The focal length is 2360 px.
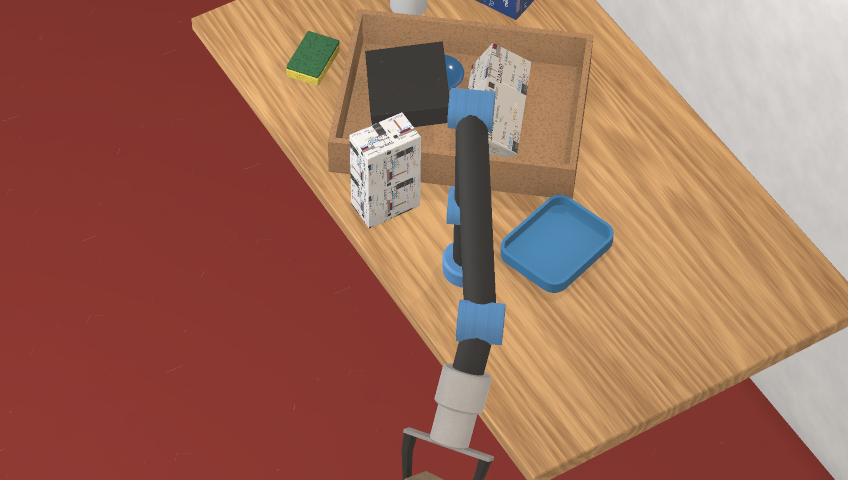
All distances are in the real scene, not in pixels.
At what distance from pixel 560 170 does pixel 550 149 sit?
122 millimetres

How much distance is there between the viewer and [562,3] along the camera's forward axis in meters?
4.093

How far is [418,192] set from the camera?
3.777 m

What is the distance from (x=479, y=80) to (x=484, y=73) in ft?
0.052

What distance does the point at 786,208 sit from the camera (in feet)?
13.783

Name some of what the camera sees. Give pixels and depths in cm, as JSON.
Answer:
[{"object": "tray", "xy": [556, 243], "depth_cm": 375.7}, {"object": "box", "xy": [385, 170], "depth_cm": 368.7}]

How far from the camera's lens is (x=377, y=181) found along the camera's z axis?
369.6 centimetres

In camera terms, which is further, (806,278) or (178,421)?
(178,421)

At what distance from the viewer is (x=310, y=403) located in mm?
4569

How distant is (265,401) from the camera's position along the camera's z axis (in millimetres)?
4571

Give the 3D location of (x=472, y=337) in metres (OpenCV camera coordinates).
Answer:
(0.067, 0.134, 3.244)

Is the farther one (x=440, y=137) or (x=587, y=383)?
(x=440, y=137)

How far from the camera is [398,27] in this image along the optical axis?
3.983 metres

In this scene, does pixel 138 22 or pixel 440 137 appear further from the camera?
pixel 138 22

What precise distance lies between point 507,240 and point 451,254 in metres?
0.101

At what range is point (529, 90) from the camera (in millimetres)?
3961

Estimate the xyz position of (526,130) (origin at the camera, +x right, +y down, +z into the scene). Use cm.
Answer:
(17.0, -18.1, 390.6)

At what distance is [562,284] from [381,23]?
0.599 m
